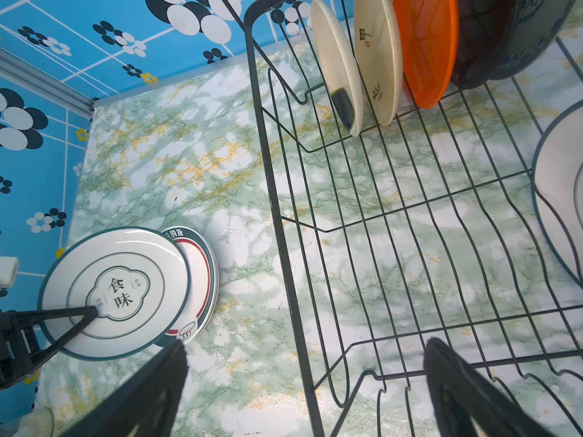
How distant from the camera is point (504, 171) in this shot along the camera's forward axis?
284mm

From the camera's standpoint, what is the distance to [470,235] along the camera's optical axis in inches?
11.23

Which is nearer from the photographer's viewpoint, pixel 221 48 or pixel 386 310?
pixel 386 310

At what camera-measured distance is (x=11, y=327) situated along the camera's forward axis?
0.287 metres

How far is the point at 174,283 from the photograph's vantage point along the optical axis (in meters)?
0.399

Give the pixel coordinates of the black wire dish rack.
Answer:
[276, 227]

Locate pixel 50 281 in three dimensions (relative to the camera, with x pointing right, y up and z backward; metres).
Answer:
(-0.360, -0.088, -0.378)

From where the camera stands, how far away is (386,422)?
0.932 feet

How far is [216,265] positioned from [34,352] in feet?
0.728

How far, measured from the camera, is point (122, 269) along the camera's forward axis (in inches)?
15.64

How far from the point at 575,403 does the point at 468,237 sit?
6.66 inches

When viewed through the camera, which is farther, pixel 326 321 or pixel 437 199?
pixel 326 321

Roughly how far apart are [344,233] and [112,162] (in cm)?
53.5

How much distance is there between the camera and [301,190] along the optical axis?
1.239ft

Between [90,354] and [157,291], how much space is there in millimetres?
111

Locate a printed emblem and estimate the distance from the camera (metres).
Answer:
(116, 287), 0.393 metres

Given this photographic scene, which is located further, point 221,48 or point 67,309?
point 221,48

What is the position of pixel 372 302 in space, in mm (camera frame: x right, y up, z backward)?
(105, -101, -312)

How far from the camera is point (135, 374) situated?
0.081 m
